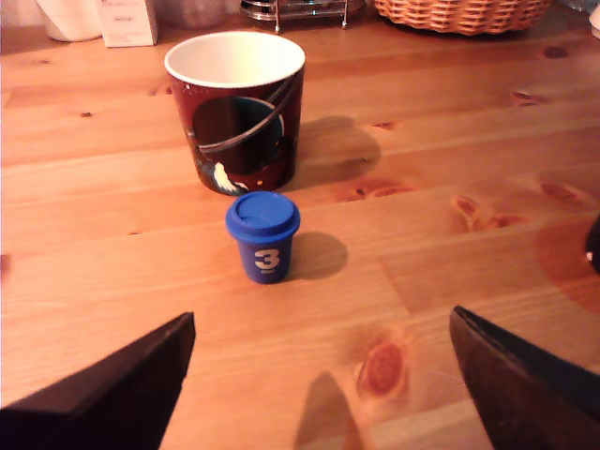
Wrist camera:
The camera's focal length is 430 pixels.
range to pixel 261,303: 217 millimetres
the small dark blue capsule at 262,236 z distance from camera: 197 millimetres
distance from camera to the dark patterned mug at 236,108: 233 millimetres
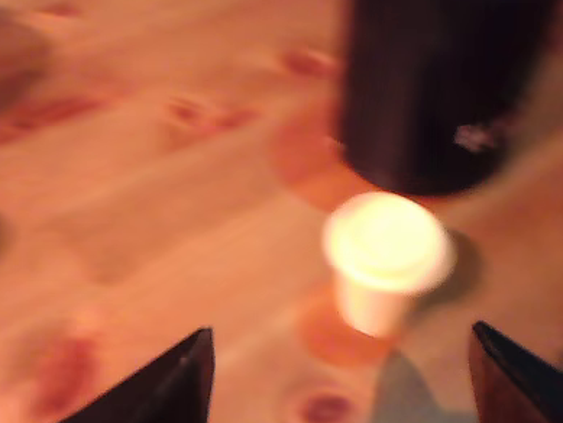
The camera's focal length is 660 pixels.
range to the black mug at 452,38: 216 millimetres
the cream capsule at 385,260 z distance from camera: 199 millimetres
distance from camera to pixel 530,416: 99 millimetres
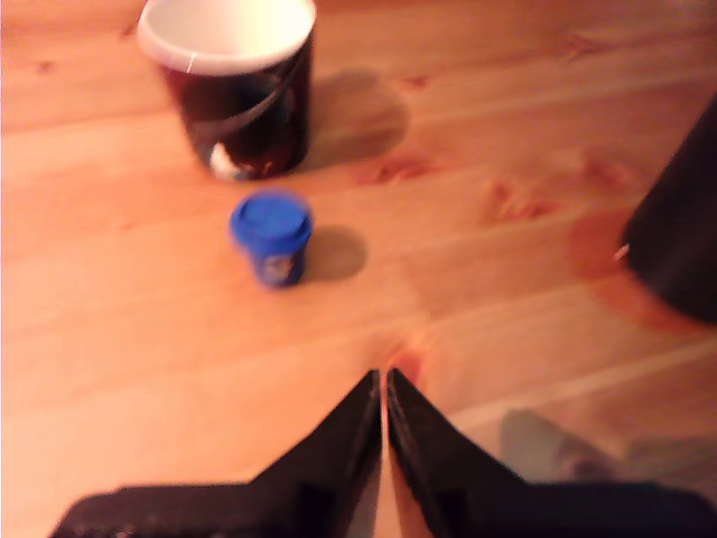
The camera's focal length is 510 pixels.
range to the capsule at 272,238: 213 millimetres
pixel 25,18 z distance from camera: 376 millimetres
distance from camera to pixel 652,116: 347 millimetres
